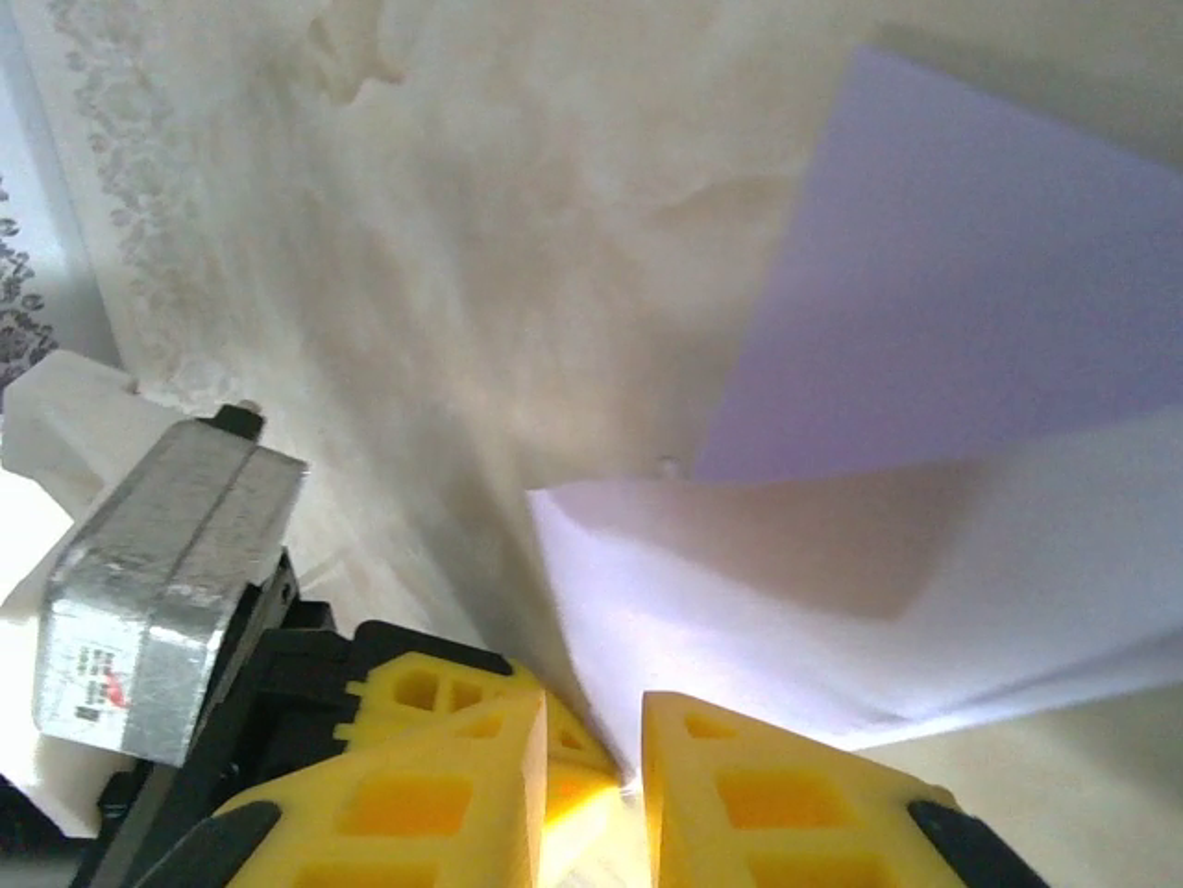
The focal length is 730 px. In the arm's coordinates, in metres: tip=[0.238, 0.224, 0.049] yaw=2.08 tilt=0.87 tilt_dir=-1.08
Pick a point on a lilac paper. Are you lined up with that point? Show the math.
Lilac paper: at (975, 295)
Going straight down, the gripper lands at: (786, 603)
Error right in the picture ≈ 0.019 m
Error up in the picture ≈ 0.052 m
Picture right, in the arm's axes = (cos(yaw), sin(yaw)) = (cos(2.08), sin(2.08)) = (-0.487, 0.873)
Picture up, in the arm's axes = (-sin(yaw), cos(yaw)) = (-0.873, -0.487)
Move = error right · picture right + error up · picture up = 0.019 · (-0.487, 0.873) + 0.052 · (-0.873, -0.487) = (-0.055, -0.009) m
Goal = tip + move = (0.238, 0.224) + (-0.055, -0.009) = (0.183, 0.215) m
Length of the move = √((-0.055)² + (-0.009)²) = 0.056 m
Lined up (within 0.02 m)? 0.056 ≥ 0.02, so no
